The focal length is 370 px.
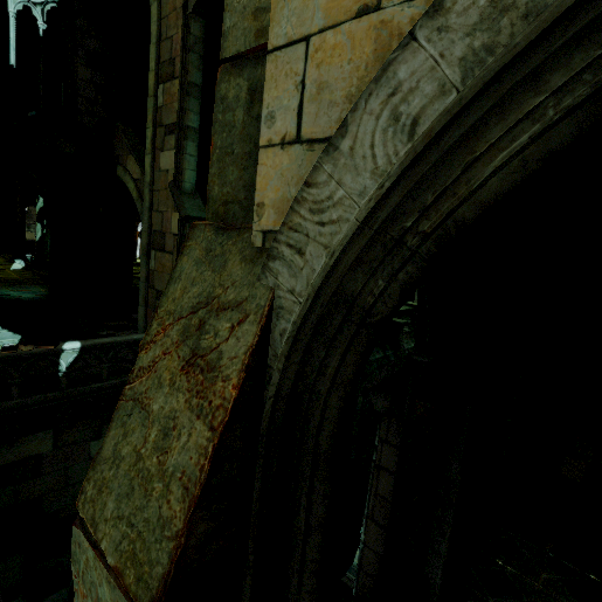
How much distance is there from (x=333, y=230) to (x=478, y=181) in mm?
489

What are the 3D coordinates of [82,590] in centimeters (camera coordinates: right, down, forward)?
(-107, 142, 188)

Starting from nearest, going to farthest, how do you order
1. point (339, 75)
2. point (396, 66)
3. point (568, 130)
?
point (568, 130), point (396, 66), point (339, 75)

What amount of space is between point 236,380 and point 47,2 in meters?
17.6

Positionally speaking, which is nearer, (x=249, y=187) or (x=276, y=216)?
(x=276, y=216)

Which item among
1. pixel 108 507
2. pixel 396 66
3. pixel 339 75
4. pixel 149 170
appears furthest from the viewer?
pixel 149 170

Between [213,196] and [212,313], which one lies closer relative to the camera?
[212,313]

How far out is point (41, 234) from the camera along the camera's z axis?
21.1 meters

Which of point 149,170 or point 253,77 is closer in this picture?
point 253,77

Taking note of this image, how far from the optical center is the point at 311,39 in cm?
145

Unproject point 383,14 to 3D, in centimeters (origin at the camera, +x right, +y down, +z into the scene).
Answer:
(28, -97, 125)

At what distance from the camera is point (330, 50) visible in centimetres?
140

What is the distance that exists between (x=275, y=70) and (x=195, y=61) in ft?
38.8

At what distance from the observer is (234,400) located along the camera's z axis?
1514 mm

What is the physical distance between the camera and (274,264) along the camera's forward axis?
5.15 ft

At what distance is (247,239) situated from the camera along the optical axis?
1789 millimetres

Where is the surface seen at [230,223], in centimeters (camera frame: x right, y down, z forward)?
(-37, -41, 195)

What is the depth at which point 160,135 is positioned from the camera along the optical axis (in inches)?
477

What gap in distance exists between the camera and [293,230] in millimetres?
1486

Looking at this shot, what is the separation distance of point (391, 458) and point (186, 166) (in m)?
10.3

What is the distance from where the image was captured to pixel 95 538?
1.76m

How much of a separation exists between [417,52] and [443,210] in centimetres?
48

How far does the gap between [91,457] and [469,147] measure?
12.8m
